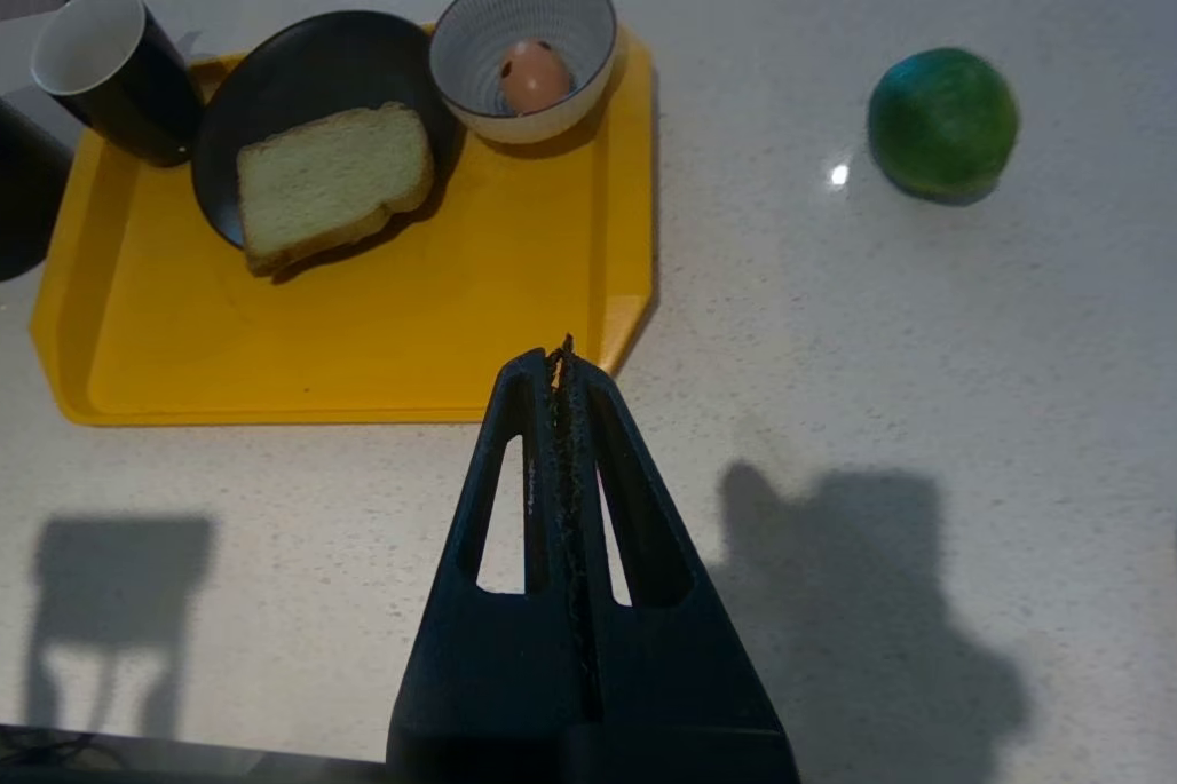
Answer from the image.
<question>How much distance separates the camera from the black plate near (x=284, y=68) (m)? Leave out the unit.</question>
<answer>0.546</answer>
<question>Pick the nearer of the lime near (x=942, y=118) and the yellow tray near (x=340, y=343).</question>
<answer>lime</answer>
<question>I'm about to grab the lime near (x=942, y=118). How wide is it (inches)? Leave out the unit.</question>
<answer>2.9</answer>
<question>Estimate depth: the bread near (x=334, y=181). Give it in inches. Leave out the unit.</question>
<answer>19.0</answer>
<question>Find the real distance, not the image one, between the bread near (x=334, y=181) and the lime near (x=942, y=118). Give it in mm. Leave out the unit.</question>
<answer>351</answer>
